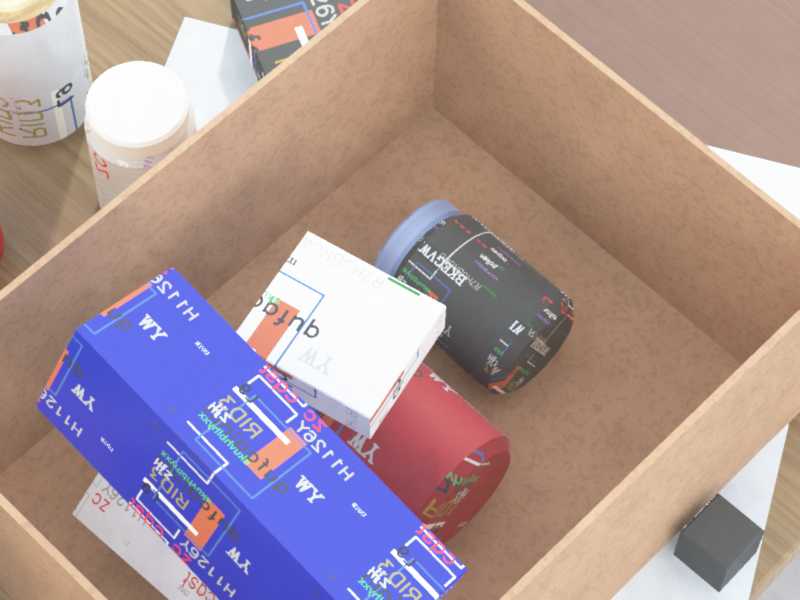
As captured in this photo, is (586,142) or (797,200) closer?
(586,142)

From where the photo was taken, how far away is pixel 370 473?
1126 mm

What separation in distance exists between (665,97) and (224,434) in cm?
92.1

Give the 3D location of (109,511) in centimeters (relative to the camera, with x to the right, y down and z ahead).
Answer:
(-15.5, 11.3, 124.3)

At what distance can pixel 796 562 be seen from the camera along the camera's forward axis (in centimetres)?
212.6

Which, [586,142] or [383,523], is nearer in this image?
[383,523]

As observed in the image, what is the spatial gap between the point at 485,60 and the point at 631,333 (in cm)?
18.2

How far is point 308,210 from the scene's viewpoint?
4.603ft

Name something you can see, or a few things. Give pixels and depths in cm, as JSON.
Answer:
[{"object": "box", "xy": [342, 333], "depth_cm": 121.2}, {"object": "jar", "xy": [479, 295], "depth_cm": 130.2}]

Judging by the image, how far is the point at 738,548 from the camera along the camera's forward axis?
1.272 meters

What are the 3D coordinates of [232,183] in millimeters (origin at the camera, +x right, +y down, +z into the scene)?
(-94, -65, 1299)

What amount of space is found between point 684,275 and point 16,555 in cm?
41.7

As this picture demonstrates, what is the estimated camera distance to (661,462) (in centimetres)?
116.0

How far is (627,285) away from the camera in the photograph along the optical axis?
138.4 centimetres

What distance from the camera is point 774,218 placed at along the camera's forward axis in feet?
4.014

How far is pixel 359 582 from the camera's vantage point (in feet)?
3.563

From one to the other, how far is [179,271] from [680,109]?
726mm
